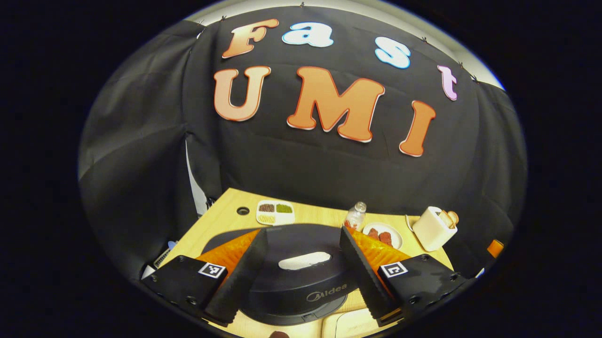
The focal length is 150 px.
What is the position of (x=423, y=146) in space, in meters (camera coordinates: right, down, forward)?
(0.567, -0.127, 0.513)

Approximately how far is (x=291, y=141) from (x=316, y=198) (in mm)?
331

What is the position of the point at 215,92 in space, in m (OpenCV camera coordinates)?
(-0.428, -0.447, 0.575)

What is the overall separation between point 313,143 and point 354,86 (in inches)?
12.80

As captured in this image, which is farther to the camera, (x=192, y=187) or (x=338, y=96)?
(x=192, y=187)

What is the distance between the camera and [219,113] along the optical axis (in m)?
0.62

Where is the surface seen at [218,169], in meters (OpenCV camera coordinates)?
(-0.516, -0.009, 0.849)

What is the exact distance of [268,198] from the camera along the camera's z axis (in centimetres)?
69.9

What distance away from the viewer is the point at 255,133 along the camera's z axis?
62.9 centimetres

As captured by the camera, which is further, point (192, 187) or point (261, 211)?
point (192, 187)

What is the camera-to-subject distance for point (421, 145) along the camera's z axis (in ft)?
1.69

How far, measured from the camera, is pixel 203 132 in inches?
27.61

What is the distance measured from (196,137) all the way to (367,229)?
3.369ft

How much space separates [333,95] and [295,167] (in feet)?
1.27

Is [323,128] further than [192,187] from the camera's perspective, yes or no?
No

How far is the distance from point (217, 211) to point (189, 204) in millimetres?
511

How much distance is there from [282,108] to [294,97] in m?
0.07

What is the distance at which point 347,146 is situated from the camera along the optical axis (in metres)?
0.59

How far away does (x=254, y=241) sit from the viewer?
116mm

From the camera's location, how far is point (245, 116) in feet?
1.98

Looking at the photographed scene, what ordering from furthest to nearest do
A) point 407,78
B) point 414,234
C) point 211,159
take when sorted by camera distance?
point 211,159
point 414,234
point 407,78

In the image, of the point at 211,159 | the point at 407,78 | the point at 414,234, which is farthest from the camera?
the point at 211,159

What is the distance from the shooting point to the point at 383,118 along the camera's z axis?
519 mm
